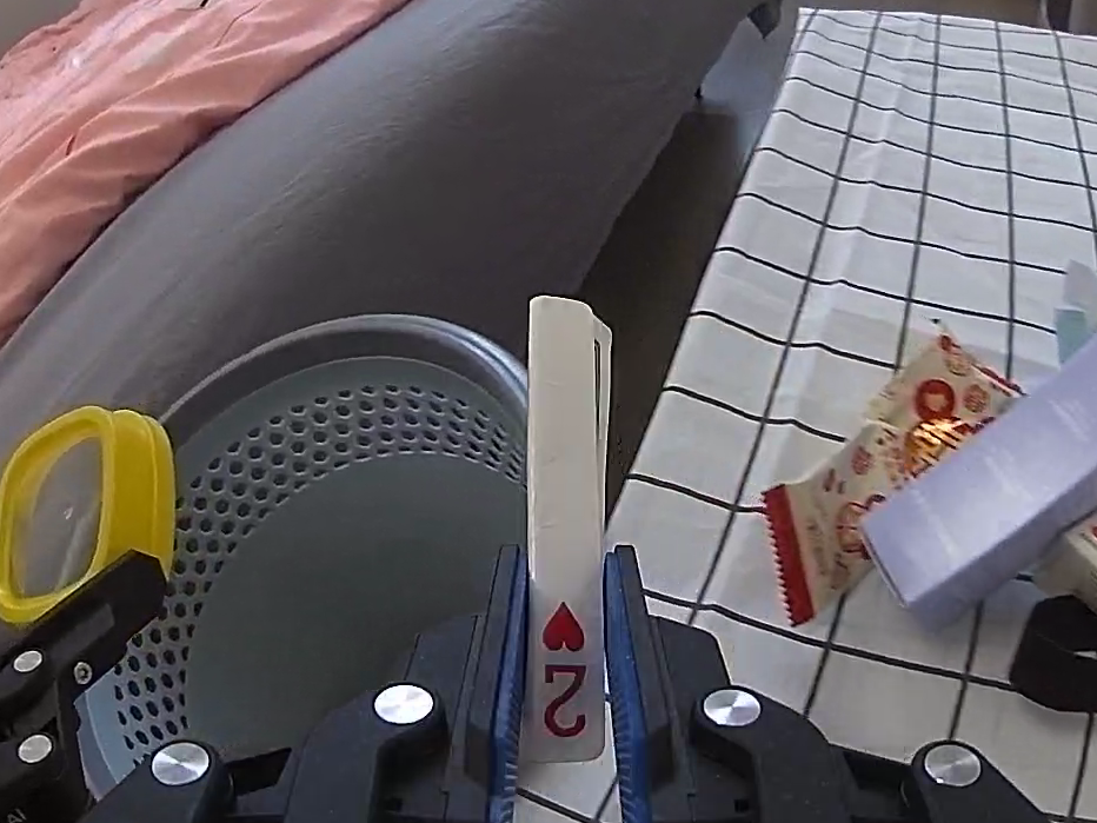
What is the camera-relative position of the white card, in inches, with the axes x forward, y right, z down?
[4.9, 0.0, 0.7]

